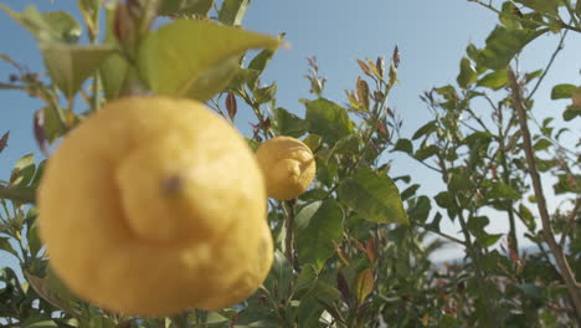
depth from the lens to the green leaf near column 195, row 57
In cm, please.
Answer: Approx. 23.3 cm.
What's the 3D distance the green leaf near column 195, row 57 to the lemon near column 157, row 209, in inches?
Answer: Approx. 2.4 in.
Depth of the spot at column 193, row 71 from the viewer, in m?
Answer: Approx. 0.237 m.
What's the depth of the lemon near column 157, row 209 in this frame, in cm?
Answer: Approx. 20.0 cm.
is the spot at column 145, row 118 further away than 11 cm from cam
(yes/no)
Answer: Yes.
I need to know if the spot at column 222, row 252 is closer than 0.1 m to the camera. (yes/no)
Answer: No.
